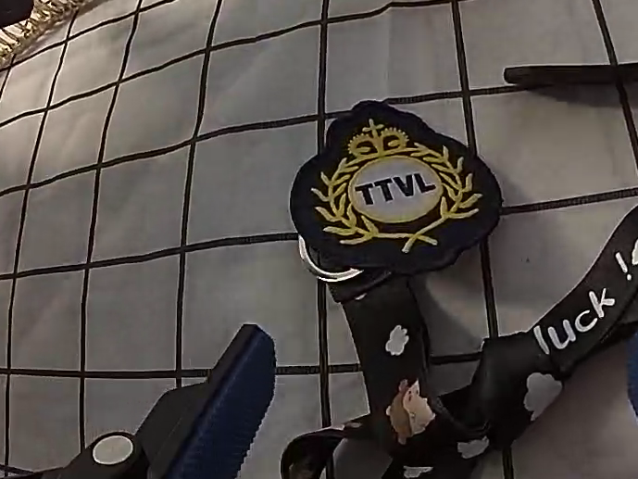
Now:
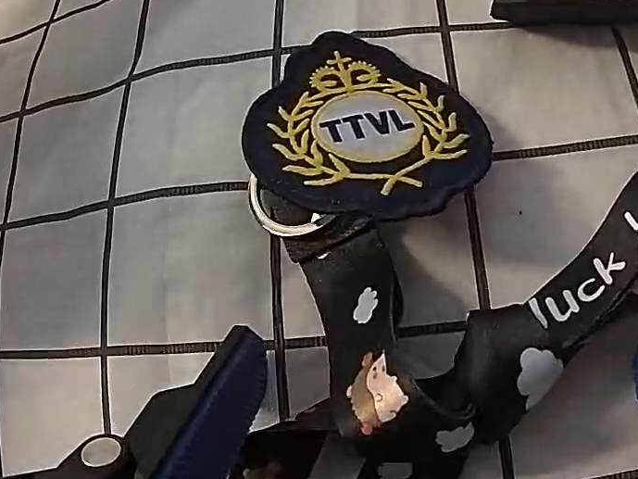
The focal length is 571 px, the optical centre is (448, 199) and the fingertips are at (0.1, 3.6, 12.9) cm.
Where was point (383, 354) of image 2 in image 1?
[417, 381]
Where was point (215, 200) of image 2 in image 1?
[274, 249]
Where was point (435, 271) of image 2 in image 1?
[455, 314]
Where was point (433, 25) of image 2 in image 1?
[456, 90]
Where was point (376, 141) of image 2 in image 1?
[401, 203]
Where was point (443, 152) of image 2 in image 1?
[457, 211]
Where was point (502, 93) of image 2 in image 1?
[514, 152]
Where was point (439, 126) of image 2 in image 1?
[456, 187]
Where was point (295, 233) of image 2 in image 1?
[337, 278]
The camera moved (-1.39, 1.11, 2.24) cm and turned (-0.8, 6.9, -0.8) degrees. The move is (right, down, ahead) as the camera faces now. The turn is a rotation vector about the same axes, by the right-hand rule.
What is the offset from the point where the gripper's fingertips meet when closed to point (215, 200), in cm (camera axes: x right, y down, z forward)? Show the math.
In image 1: (274, 249)
Lens distortion: significant, but it mostly cancels in the depth
With the camera's turn undone = (274, 249) rotated by (0.8, -6.9, 0.8) degrees = (195, 240)
Disparity in y = 240 - 200 = 40 px
Pixels from centre = 240 - 199 = 41 px
Depth = (focal length * move down - pixels from centre * move ahead) / disparity = (571 * 1.11 - 41 * 2.24) / 40 = (633.81 - 91.84) / 40 = 541.97 / 40 = 13.5 cm
Right of the camera ≈ -5.9 cm
Down from the camera ≈ 0.0 cm
From the fingertips = (right, down, depth) - fingertips = (-5.9, 0.0, 13.5) - (0.1, 3.6, 12.9) = (-6.0, -3.6, 0.6) cm
Between the fingers? no
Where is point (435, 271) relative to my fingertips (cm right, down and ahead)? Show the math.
In image 1: (455, 314)
Lens distortion: small
With the camera's turn undone = (455, 314) rotated by (0.8, -6.9, 0.8) degrees = (385, 306)
Disparity in x = 385 - 435 = -50 px
Pixels from centre = 385 - 448 = -63 px
Depth = (focal length * move right - pixels from centre * move ahead) / disparity = (571 * (-1.39) - (-63) * 2.24) / (-50) = (-793.69 - (-141.12)) / (-50) = -652.57 / (-50) = 13.1 cm
Right of the camera = (x - centre x) * depth / focal length = (435 - 448) * 13.1 / 571 = -0.3 cm
Down from the camera = (y - centre y) * depth / focal length = (271 - 199) * 13.1 / 571 = 1.7 cm
From the fingertips = (right, down, depth) - fingertips = (-0.3, 1.7, 13.1) - (0.1, 3.6, 12.9) = (-0.4, -1.9, 0.2) cm
Between the fingers? no
